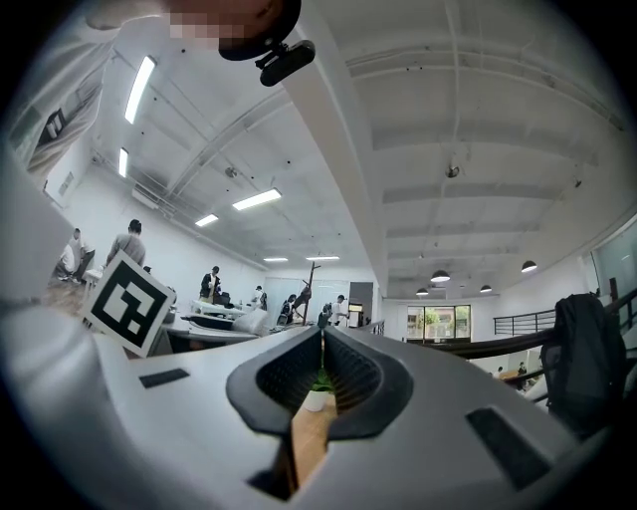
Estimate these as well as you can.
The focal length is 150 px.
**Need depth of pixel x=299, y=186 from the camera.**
About 3.36 metres from the camera.

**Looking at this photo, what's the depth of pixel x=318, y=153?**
About 2.48 metres from the camera.

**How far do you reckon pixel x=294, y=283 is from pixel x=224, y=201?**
Roughly 4.22 metres.

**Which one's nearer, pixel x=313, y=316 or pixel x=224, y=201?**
The nearer one is pixel x=224, y=201.

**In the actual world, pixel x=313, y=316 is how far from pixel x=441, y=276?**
Roughly 4.70 metres.

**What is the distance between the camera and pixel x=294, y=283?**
6.52 metres or so.

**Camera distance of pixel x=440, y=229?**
Estimated at 3.87 metres.

